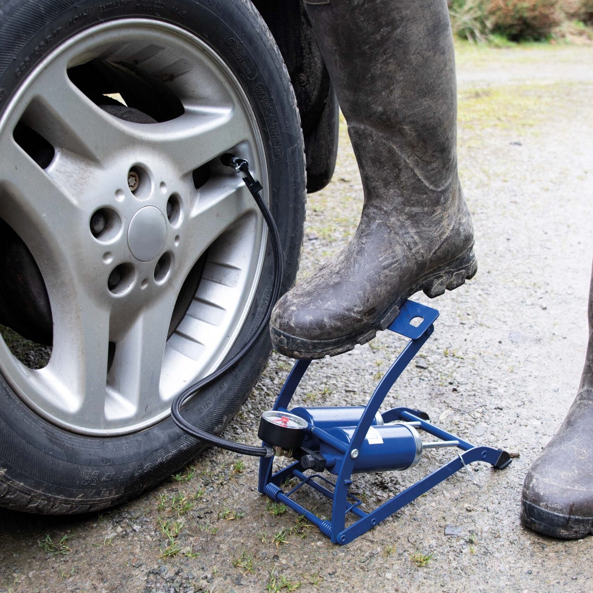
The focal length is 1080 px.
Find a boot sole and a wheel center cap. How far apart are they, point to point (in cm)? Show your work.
Boot sole: at (387, 317), depth ≈ 130.5 cm
Wheel center cap: at (147, 234), depth ≈ 125.7 cm
Difference across the image ≈ 30.1 cm
Depth difference = 130.5 − 125.7 = 4.8 cm
Straight-line distance = √(difference across the image² + depth difference²) = √(30.1² + 4.8²) = 30.5 cm
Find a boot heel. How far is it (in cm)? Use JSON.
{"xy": [451, 274], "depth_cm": 137.1}
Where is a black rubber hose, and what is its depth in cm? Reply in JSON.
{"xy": [251, 342], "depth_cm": 140.6}
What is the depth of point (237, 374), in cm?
142.1
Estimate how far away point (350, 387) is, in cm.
163.1
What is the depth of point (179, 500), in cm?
133.7
